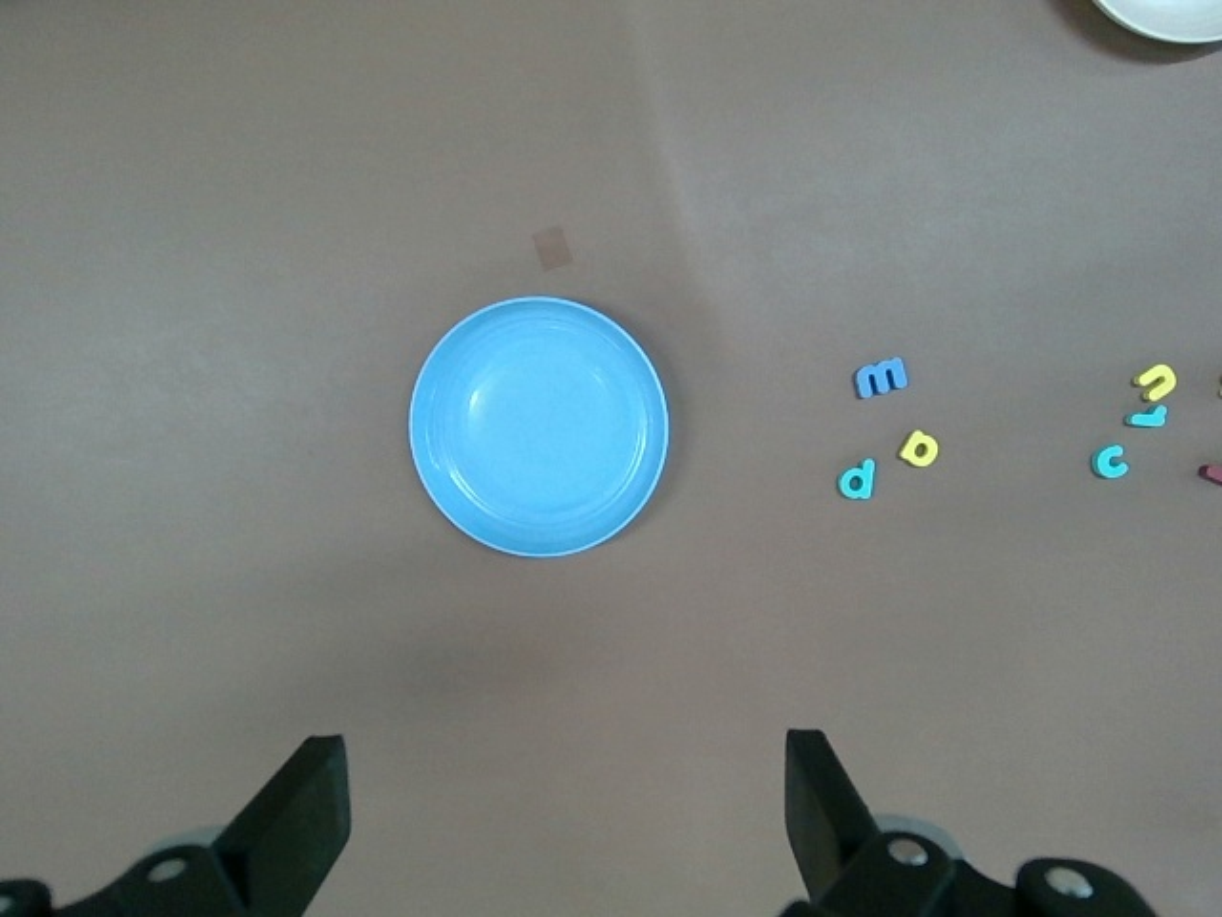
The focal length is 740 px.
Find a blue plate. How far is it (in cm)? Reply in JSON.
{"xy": [537, 419], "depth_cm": 57.6}
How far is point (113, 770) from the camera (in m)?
0.634
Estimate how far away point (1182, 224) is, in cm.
54.9
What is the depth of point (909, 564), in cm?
59.0
